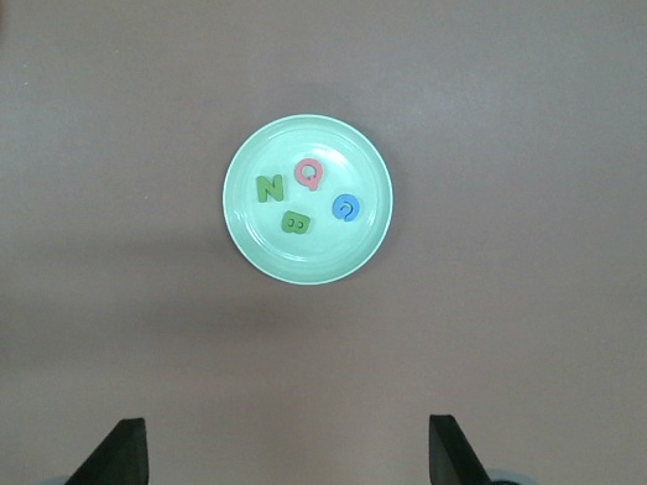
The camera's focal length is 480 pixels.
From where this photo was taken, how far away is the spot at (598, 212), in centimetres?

about 57.8 centimetres

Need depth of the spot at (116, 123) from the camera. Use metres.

about 0.574 metres

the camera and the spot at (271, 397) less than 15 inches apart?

no

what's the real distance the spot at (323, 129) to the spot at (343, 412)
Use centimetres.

about 36.3 centimetres

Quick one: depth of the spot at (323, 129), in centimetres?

about 56.1 centimetres

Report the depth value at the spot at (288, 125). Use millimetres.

about 555 millimetres

